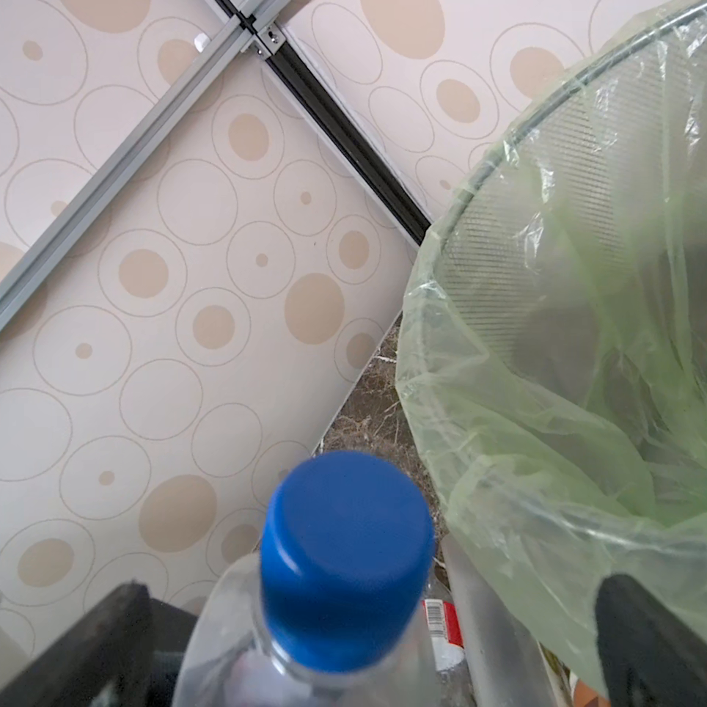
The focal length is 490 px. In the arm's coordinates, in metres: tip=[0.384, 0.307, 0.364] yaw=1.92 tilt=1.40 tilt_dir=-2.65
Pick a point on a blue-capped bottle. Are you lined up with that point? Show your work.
Blue-capped bottle: pixel (310, 683)
Going straight down, the gripper lands at: (369, 603)
Offset right in the image ≈ -0.006 m
Offset up in the image ≈ -0.013 m
Image right, in the arm's axes = (cos(yaw), sin(yaw)) = (cos(1.92), sin(1.92)) = (-0.342, 0.940)
Image up, in the arm's axes = (-sin(yaw), cos(yaw)) = (-0.940, -0.342)
Move = offset right · image right + offset up · image up = -0.006 · (-0.342, 0.940) + (-0.013) · (-0.940, -0.342) = (0.014, -0.001) m
Goal = tip + move = (0.384, 0.307) + (0.014, -0.001) = (0.398, 0.306) m
Length of the move = √(0.014² + (-0.001)²) = 0.014 m
Lined up (within 0.02 m)? 0.014 < 0.02, so yes
